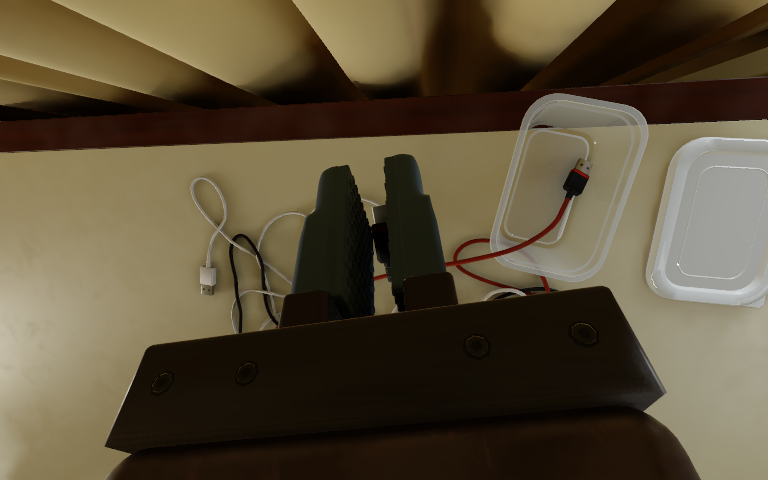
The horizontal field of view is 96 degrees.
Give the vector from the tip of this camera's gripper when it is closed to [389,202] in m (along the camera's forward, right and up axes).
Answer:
(-0.030, 0.004, -0.004)

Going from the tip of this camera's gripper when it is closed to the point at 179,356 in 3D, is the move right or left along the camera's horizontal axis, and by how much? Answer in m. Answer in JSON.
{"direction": "left", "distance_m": 0.040}

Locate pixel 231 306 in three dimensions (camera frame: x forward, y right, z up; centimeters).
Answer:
(38.0, -16.6, -7.2)

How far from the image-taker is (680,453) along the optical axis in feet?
0.155

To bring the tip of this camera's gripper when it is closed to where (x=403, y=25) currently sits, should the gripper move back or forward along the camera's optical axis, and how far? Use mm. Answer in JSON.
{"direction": "forward", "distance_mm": 97}

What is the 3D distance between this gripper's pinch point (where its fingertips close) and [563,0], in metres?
0.183

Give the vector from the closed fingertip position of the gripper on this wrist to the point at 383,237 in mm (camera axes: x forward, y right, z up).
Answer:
(7, 2, -14)

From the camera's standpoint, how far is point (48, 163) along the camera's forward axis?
37.6cm

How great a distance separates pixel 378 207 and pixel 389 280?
0.096 ft

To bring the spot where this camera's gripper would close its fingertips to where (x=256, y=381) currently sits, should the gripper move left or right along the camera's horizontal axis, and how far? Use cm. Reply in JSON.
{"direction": "left", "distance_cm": 2.1}

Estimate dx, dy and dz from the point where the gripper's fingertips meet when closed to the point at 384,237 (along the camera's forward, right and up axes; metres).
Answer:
(0.006, 0.002, -0.014)

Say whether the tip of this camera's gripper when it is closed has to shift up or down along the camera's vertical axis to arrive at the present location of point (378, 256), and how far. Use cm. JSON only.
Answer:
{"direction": "down", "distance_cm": 2.1}

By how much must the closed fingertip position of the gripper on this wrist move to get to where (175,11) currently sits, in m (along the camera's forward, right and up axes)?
(0.075, -0.121, 0.120)

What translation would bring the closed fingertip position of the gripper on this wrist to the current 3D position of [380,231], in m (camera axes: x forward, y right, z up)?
(0.007, 0.001, -0.011)

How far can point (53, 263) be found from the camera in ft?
1.316

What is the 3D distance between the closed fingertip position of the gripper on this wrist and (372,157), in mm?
208

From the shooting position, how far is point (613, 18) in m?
0.383

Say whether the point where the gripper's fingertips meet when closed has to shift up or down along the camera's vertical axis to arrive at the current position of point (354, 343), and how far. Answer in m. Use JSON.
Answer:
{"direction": "down", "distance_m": 0.034}
